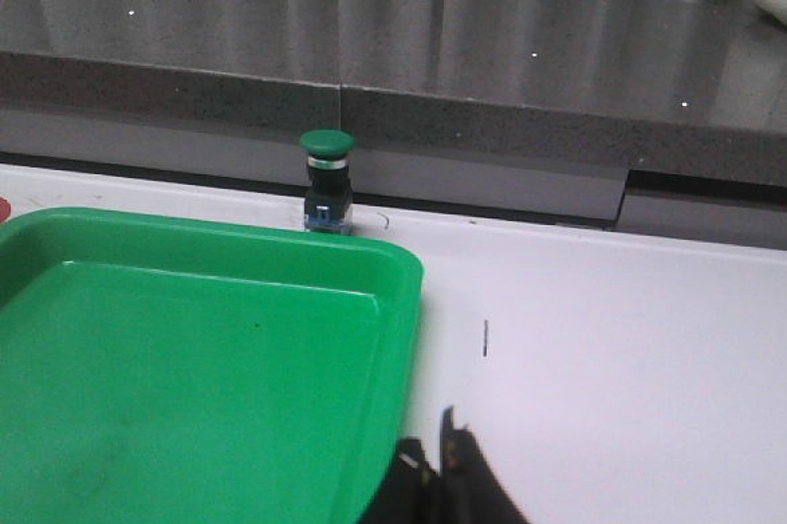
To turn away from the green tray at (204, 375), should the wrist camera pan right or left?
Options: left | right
right
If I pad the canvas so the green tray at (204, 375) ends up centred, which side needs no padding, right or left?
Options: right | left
right
